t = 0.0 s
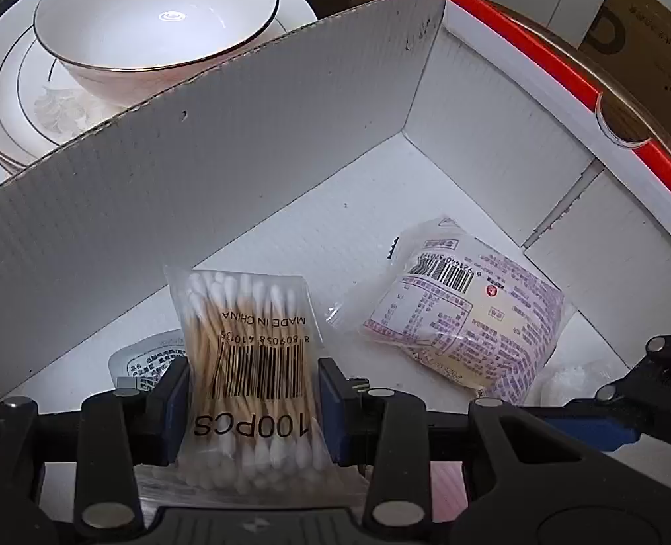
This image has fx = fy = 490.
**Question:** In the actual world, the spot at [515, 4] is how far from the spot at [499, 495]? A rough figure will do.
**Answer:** ~75 inches.

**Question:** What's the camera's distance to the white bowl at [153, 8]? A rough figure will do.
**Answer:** ~9 inches.

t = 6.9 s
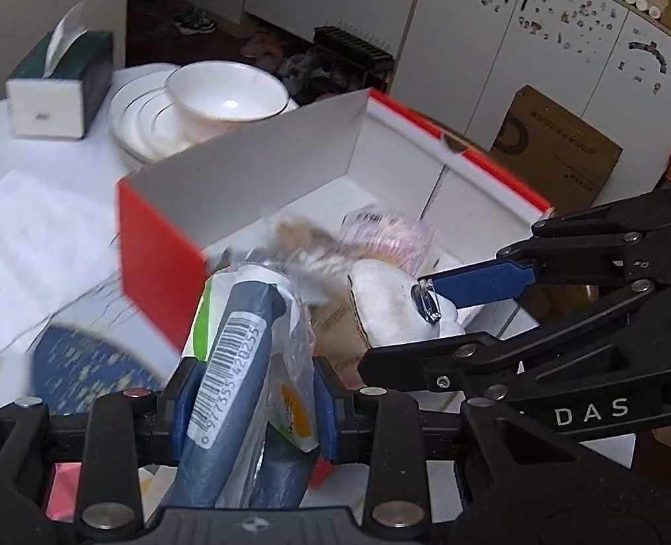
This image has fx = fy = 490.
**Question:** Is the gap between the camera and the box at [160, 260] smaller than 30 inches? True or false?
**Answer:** True.

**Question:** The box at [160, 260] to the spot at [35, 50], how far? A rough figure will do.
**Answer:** ~14 inches.

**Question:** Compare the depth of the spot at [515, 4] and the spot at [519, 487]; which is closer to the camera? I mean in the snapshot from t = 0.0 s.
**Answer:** The spot at [519, 487].

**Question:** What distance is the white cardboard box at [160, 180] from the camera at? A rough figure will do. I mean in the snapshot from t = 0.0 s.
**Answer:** ~6 inches.

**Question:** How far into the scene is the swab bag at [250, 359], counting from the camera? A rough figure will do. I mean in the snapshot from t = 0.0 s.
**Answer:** ~6 inches.

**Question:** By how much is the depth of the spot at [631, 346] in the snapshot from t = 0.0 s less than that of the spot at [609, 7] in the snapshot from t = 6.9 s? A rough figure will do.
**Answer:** 45 inches.

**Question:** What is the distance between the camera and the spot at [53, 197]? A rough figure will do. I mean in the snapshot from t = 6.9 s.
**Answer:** ~16 inches.

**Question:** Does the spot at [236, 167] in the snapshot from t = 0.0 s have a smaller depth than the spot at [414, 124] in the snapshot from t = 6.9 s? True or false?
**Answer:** True.

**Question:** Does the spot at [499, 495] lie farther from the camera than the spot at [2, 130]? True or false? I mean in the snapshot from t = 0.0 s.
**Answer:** False.

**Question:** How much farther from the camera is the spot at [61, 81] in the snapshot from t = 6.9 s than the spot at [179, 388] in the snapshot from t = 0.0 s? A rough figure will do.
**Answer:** 11 inches.

